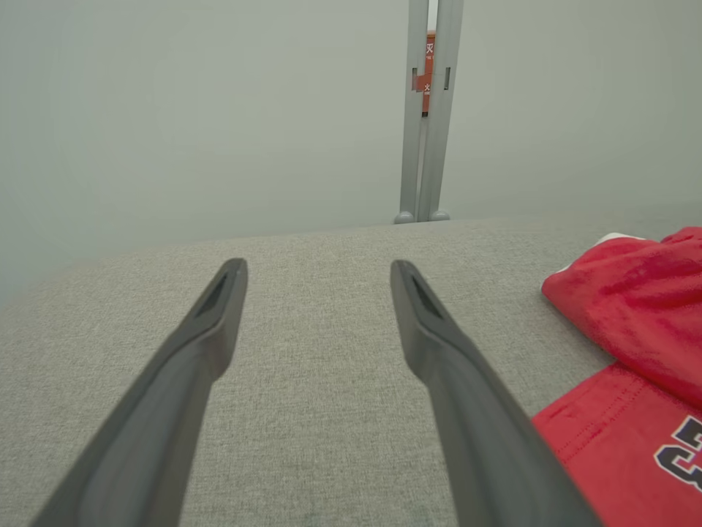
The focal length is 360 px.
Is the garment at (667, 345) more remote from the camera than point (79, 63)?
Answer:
no
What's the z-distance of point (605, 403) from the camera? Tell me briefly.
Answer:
Estimated at 8.2 inches.
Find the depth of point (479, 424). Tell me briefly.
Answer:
Roughly 2.7 inches.
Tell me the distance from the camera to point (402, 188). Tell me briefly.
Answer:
Roughly 27.9 inches.
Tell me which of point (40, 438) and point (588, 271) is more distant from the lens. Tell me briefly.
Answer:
Probably point (588, 271).
